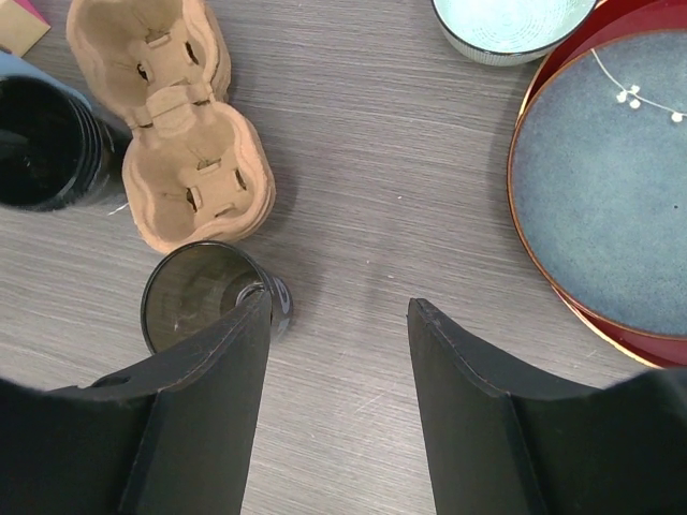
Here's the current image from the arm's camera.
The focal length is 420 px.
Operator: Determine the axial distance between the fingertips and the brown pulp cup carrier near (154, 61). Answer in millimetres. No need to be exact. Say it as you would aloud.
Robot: Two hundred sixty-eight millimetres.
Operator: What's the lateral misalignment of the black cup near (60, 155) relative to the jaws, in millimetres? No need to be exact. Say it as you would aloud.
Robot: Two hundred fourteen millimetres to the left.
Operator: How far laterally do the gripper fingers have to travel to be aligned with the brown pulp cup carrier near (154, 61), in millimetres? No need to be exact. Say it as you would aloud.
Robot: One hundred fifty-nine millimetres to the left.
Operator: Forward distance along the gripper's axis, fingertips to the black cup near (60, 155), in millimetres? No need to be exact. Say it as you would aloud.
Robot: One hundred seventy-nine millimetres.
